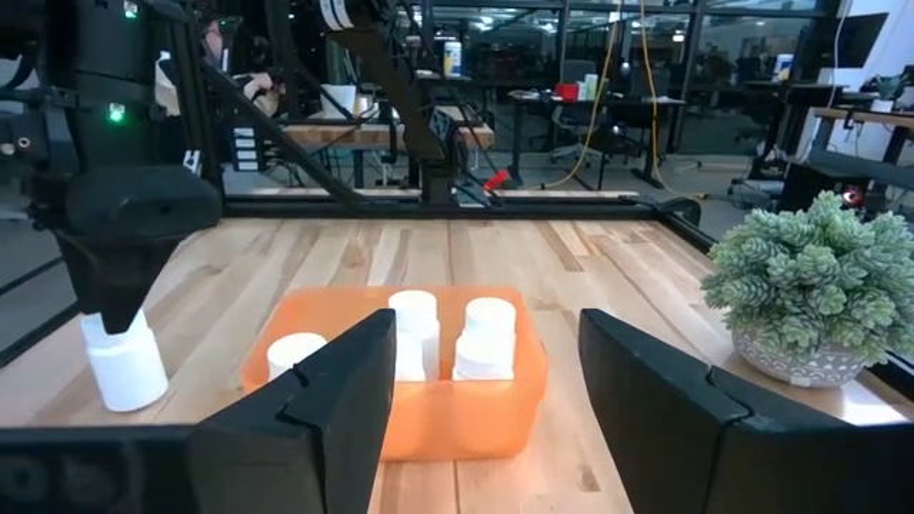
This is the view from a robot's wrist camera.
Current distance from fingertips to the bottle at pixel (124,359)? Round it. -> 0.32 meters
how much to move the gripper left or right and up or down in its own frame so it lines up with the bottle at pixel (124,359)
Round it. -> left: 0.24 meters, then down: 0.12 meters
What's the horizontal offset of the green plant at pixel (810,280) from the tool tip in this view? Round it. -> right: 0.24 meters
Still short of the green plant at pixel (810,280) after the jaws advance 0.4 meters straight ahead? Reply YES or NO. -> NO
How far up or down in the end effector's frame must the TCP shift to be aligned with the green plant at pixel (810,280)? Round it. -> down: 0.07 meters
